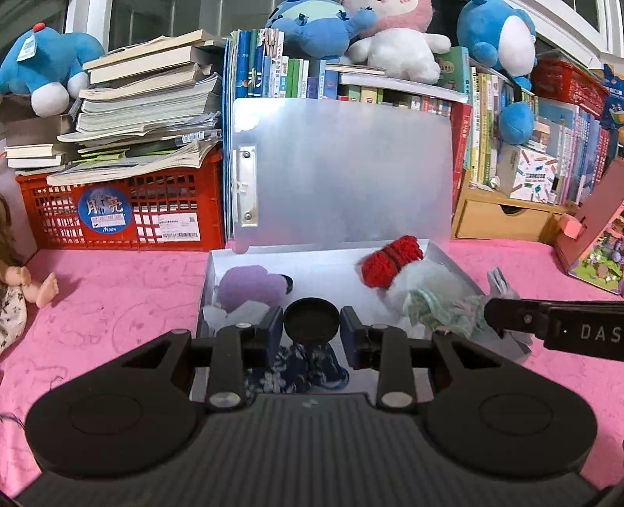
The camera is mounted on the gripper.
> How far apart are the open white box at [335, 269] and the round black lid at [311, 321] in real space, point to point? Report lengths in cm. Number only.
19.8
> Depth of pixel [450, 17] minus depth of the open white box at [335, 269]? Report lengths in cm. Number only.
7.4
> Using depth, how far is pixel [450, 17] from pixel [410, 325]? Report lengths in cm. Number only.
63.4
> What is the direct line distance between pixel [406, 104] and pixel [522, 346]? Report lengths in cm. Number only.
35.7
> Depth order question: does the round black lid at [311, 321] come after pixel [522, 346] going away from the camera? (Y/N)
N
> Camera distance of pixel [406, 104]? Report lengths in cm. Number only.
38.5
> What's the z-distance of pixel [410, 325] from the camera? Report lengths in cm. Number only.
24.7
